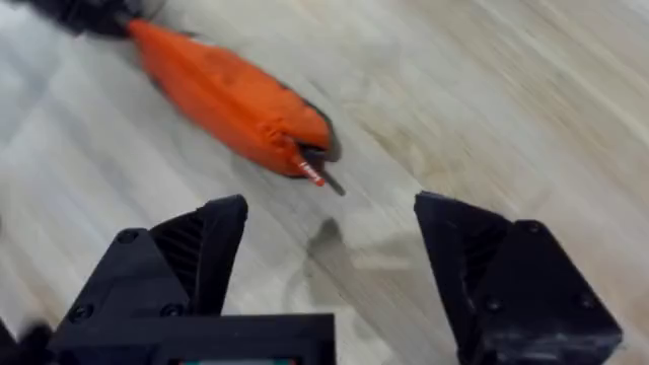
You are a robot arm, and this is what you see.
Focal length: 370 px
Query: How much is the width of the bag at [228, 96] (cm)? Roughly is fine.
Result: Roughly 8 centimeters
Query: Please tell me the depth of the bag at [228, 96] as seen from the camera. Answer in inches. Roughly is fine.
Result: Roughly 13 inches
